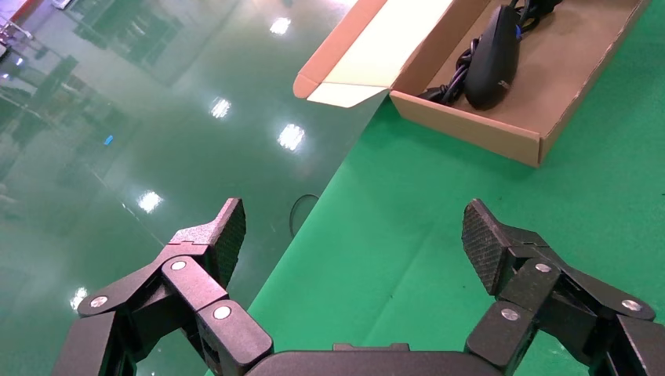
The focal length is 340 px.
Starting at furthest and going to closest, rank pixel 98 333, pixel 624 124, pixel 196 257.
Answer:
pixel 624 124 > pixel 196 257 > pixel 98 333

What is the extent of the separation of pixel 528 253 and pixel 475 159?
0.962ft

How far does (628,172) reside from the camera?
0.317 m

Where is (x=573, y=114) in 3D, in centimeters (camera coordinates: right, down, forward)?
(25.4, -8.2, 35.8)

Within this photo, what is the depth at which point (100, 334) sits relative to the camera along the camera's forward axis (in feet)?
0.265

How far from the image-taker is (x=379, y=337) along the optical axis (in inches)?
14.19

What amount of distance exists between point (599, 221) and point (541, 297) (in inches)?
11.45

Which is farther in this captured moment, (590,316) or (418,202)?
(418,202)

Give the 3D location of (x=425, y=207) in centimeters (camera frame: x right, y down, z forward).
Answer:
(10.6, 1.7, 39.3)

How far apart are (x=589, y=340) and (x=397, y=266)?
0.938 ft

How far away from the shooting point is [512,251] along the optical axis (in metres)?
0.116

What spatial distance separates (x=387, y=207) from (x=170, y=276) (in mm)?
335

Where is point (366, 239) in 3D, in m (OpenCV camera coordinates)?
(0.040, 0.057, 0.411)

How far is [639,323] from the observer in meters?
0.086

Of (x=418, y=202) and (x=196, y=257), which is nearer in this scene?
(x=196, y=257)

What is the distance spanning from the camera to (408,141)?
0.435m

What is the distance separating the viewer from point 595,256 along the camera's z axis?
0.303 meters

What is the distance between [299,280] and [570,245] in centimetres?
29.3

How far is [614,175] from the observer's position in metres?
0.321

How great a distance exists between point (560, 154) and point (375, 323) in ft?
0.861

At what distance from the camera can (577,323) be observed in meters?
0.098

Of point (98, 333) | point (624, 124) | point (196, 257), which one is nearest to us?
point (98, 333)

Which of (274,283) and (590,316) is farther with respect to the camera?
(274,283)
